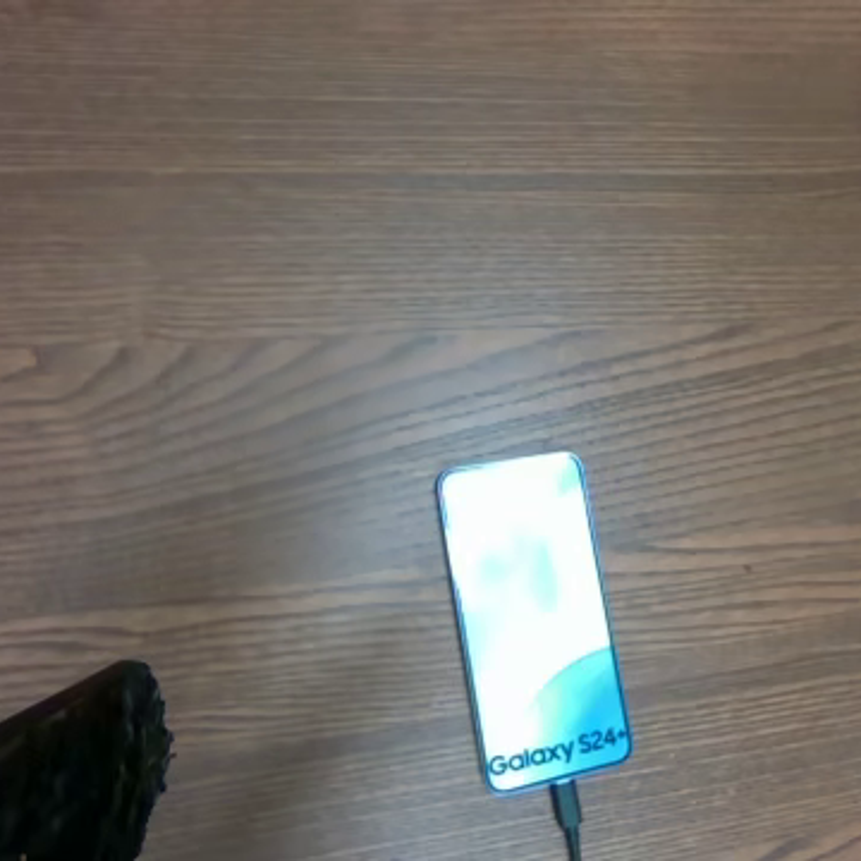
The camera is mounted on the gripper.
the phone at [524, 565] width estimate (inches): 3
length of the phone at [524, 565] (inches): 6
